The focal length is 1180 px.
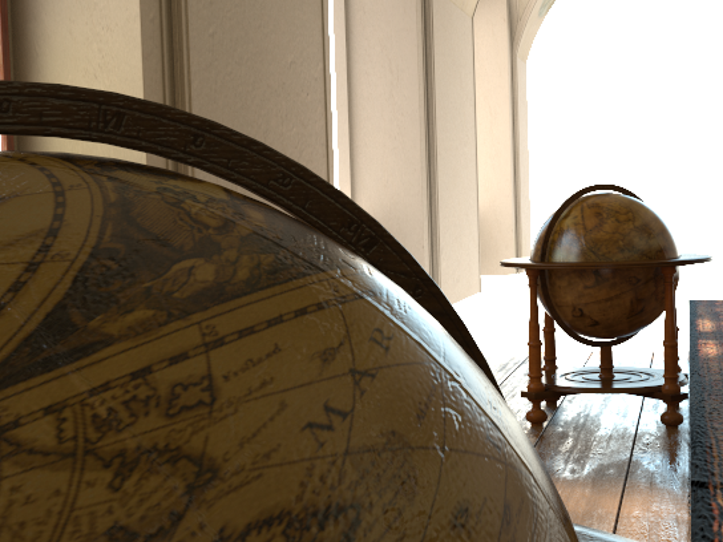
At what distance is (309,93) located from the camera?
33.1 feet

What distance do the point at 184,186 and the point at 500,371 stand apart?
880 centimetres

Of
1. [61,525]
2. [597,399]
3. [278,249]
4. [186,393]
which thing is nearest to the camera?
[61,525]

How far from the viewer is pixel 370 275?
2.77 feet

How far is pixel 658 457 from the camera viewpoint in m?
6.14

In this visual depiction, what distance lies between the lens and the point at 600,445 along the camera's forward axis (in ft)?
21.3

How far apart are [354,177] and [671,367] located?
853 cm

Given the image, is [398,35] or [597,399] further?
[398,35]

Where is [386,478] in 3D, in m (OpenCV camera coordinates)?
(0.01, 0.12, 0.66)

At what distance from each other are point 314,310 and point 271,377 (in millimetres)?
81

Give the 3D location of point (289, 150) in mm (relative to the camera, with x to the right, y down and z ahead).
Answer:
(-590, -976, 9549)

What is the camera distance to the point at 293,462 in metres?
0.63

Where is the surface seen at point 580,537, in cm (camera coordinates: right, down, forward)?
(23, 28, 124)

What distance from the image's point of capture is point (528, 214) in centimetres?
2396

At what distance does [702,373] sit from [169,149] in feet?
27.5

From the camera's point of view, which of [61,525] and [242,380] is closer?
[61,525]

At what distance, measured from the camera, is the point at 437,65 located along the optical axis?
15.4 meters

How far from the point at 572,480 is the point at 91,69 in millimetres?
3851

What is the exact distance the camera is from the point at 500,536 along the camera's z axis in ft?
2.33

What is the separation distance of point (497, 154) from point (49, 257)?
22011 millimetres

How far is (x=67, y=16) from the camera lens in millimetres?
7294

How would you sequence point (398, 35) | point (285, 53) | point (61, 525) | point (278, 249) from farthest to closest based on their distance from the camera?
point (398, 35), point (285, 53), point (278, 249), point (61, 525)

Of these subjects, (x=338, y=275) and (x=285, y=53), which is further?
(x=285, y=53)
